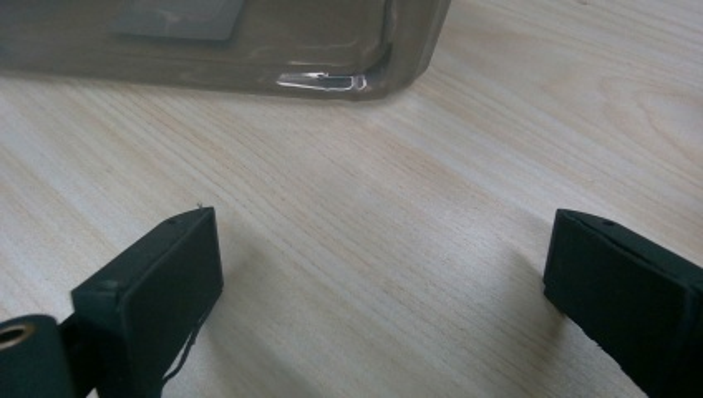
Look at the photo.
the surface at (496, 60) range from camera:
5in
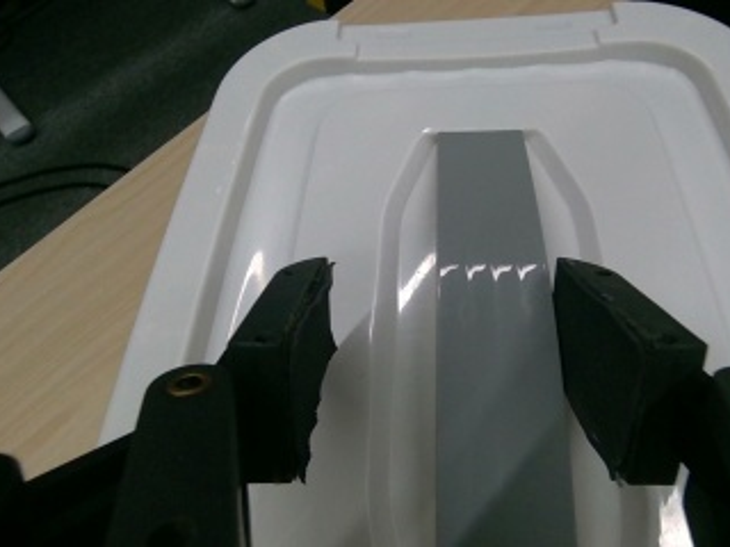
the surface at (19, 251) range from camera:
47in
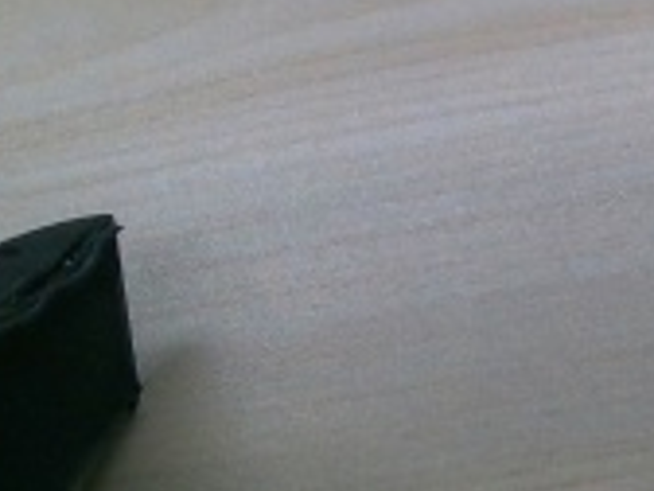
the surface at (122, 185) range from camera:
5in
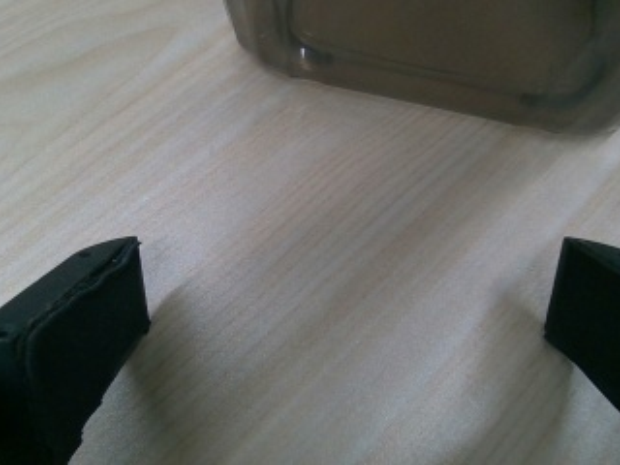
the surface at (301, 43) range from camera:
6in
